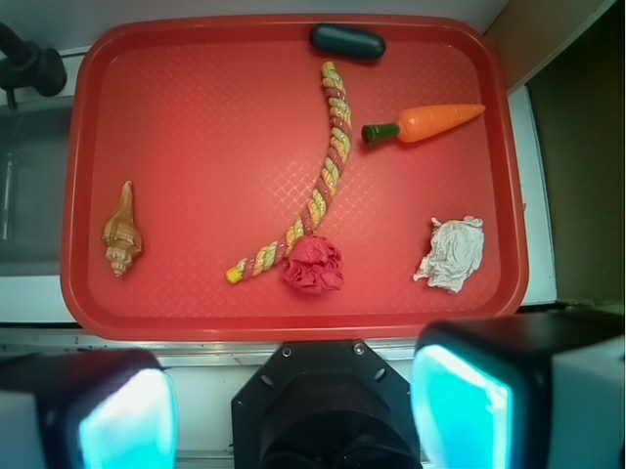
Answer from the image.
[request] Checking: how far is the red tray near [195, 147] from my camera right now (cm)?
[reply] 29.7 centimetres.
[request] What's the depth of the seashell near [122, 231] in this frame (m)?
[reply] 0.273 metres.
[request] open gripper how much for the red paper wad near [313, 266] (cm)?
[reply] 4.6 centimetres.
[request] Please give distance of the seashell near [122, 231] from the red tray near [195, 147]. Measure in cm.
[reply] 9.9 centimetres.
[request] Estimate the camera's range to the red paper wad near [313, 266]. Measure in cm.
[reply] 25.6 centimetres.
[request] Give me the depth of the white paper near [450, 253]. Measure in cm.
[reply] 26.7 centimetres.
